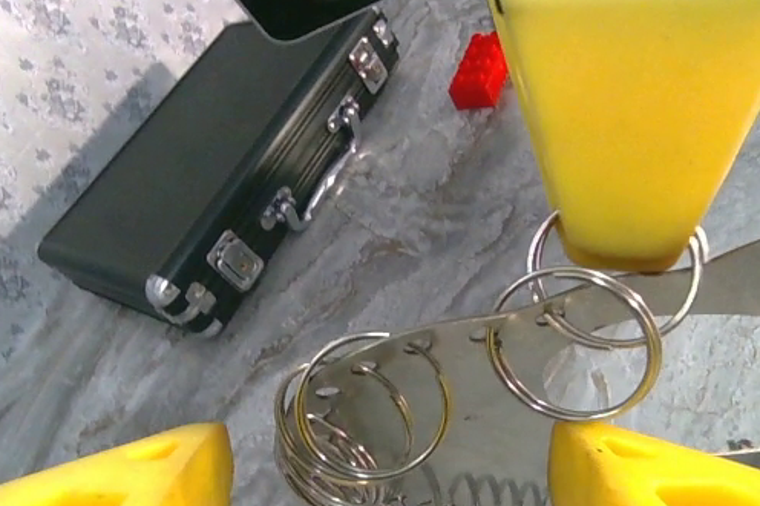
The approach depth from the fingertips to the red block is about 14.8 in.
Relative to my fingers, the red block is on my right.
